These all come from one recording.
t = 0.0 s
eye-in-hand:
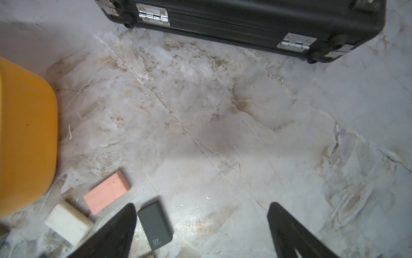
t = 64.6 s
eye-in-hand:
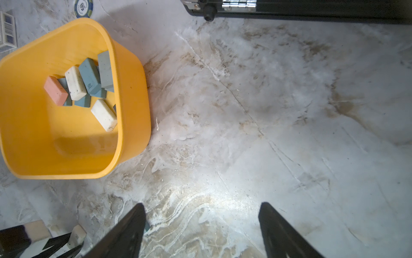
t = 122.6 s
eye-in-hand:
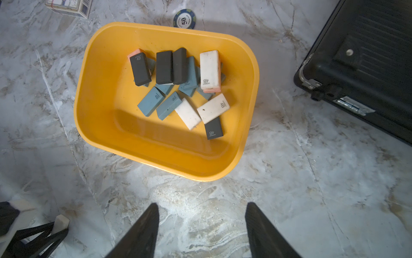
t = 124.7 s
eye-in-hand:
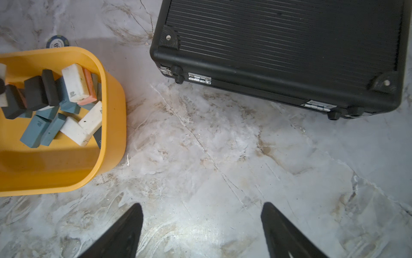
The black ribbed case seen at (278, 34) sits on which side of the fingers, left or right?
right
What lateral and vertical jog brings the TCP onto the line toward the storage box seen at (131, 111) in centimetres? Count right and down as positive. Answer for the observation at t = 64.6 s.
[-8.1, -3.1]
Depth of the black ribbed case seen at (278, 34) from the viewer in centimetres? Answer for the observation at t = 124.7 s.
17.2
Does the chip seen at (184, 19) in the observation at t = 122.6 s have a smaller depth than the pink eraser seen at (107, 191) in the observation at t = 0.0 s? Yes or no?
No
